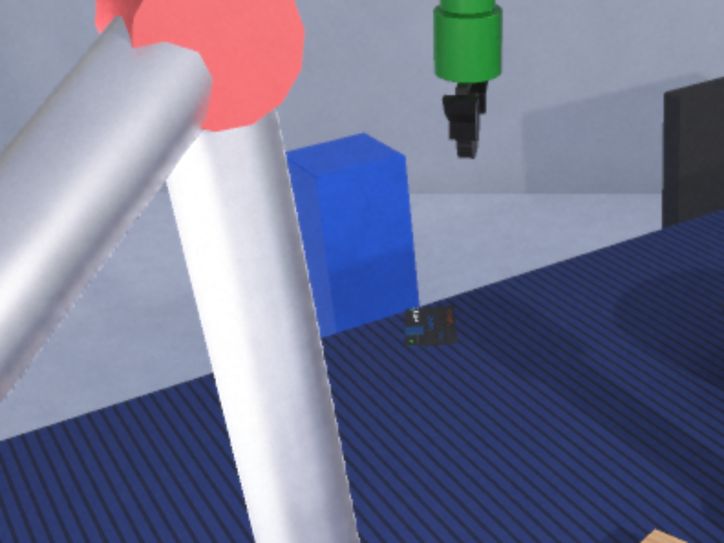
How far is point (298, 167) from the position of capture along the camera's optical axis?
2541 millimetres

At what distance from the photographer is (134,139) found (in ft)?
1.152

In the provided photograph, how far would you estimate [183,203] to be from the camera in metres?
0.410

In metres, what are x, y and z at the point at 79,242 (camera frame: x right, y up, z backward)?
(-0.080, 0.008, -0.336)

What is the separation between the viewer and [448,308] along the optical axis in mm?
1253

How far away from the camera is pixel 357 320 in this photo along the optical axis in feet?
8.639

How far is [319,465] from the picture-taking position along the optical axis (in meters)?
0.458

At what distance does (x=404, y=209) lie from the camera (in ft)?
8.486

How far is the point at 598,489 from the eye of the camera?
0.931 metres

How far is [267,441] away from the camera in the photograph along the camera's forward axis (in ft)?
1.468
